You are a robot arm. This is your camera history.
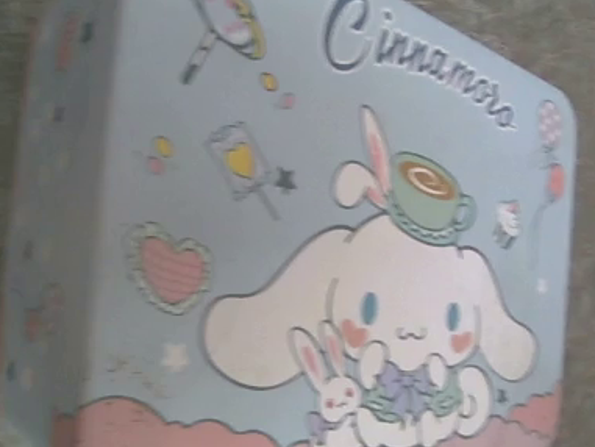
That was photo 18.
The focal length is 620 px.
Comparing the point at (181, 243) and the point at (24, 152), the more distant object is the point at (24, 152).
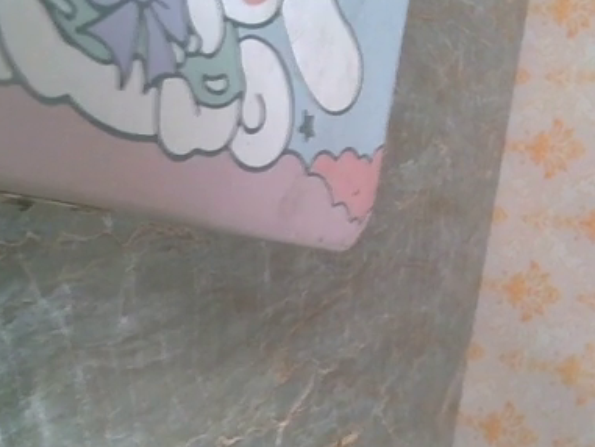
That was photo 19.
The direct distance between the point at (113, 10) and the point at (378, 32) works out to 7.8 centimetres.
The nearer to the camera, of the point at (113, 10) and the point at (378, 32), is the point at (113, 10).
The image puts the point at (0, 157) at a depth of 6.5 centimetres.
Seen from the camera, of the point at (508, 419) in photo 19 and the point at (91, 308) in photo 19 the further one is the point at (508, 419) in photo 19.
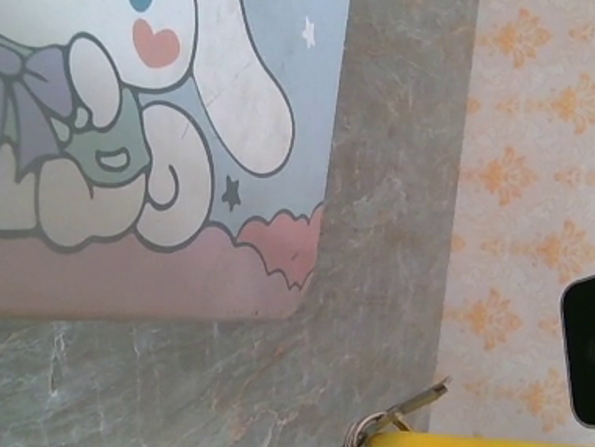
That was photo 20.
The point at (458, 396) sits 61.0 centimetres from the camera.
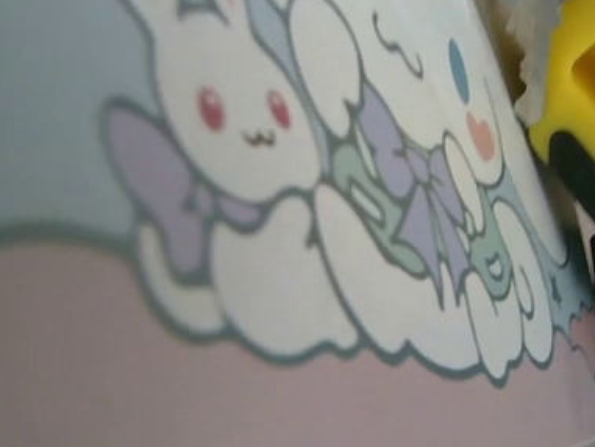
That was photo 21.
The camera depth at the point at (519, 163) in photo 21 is 8.7 centimetres.
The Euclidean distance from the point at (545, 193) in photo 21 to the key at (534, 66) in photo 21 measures 1.9 centimetres.
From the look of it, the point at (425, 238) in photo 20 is 49.1 centimetres from the camera.
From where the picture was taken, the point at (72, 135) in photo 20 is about 7.5 centimetres away.
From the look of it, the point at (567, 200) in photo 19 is 60.9 centimetres from the camera.
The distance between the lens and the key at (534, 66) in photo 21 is 9.3 centimetres.
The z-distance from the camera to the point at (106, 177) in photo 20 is 8.0 centimetres.
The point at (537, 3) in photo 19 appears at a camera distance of 65.1 centimetres.
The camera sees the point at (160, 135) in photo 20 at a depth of 8.9 centimetres.
